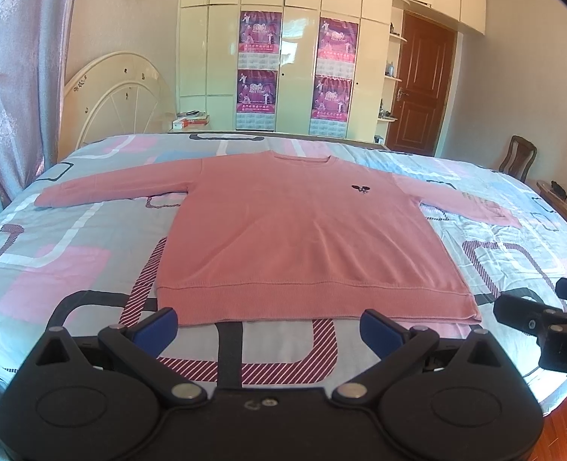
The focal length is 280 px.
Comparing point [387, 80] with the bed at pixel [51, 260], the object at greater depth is point [387, 80].
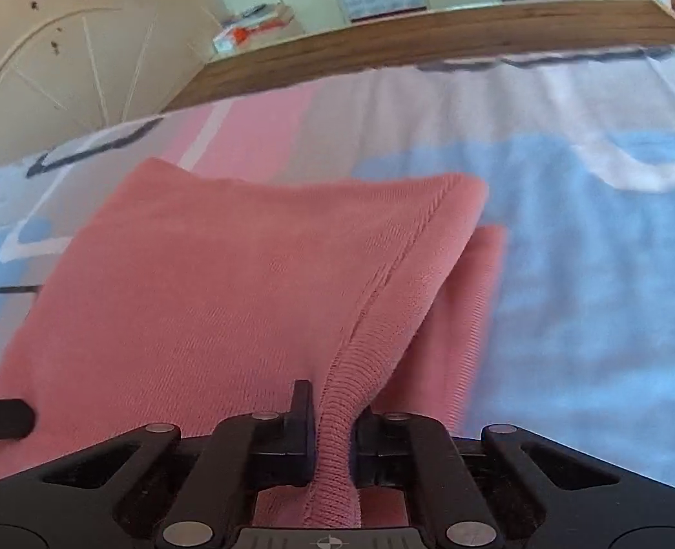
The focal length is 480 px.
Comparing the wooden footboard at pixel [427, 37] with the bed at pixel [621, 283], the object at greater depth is the wooden footboard.
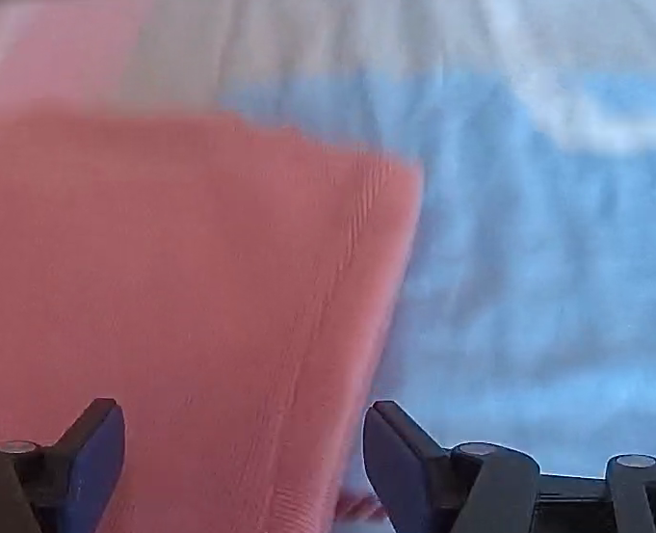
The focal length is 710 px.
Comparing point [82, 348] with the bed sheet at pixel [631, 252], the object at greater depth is the bed sheet at pixel [631, 252].
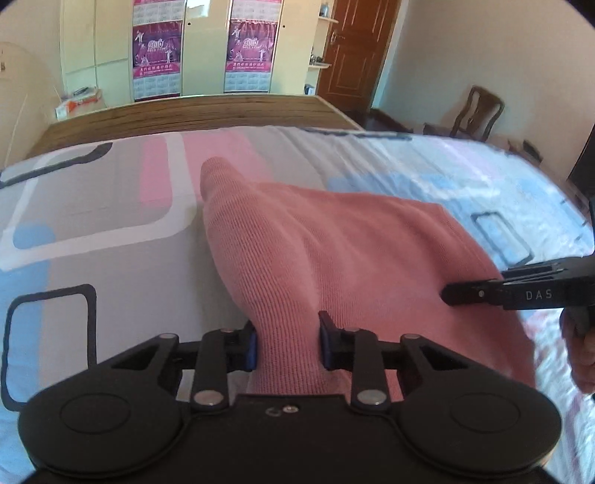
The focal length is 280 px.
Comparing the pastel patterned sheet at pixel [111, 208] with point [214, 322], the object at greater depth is the pastel patterned sheet at pixel [111, 208].
